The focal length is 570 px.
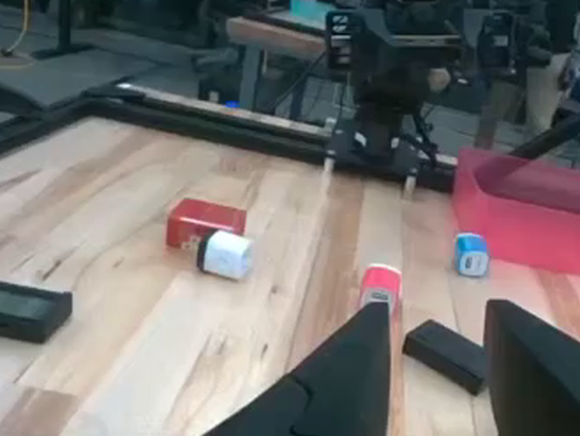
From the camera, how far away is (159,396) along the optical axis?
1.107 ft

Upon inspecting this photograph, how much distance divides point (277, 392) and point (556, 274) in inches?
22.19

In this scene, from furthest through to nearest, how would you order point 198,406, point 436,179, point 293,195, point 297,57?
point 297,57 → point 436,179 → point 293,195 → point 198,406

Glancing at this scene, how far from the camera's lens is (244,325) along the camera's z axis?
1.347 feet

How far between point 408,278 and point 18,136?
1.414 ft

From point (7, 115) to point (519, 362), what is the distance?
2.323 feet

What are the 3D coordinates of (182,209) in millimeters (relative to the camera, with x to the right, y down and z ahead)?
(-87, -7, 503)

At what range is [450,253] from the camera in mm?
569

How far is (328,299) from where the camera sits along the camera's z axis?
457mm

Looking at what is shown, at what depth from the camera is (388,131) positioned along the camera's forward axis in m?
0.725

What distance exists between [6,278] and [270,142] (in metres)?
0.403

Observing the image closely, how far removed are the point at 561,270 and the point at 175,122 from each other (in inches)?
20.20

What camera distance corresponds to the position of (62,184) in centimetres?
58.2

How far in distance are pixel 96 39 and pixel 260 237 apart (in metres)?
5.198

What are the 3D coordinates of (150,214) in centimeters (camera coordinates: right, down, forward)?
(-12.3, -0.3, 55.1)

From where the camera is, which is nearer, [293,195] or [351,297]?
[351,297]

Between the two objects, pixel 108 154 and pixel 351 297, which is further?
pixel 108 154

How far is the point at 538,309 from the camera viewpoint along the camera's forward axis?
19.17 inches

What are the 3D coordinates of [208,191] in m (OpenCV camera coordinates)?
(-0.081, -0.027, 0.620)

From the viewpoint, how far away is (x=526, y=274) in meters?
0.549

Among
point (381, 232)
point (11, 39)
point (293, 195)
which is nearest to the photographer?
point (381, 232)

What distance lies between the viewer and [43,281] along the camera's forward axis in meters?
0.428

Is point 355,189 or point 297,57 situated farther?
point 297,57
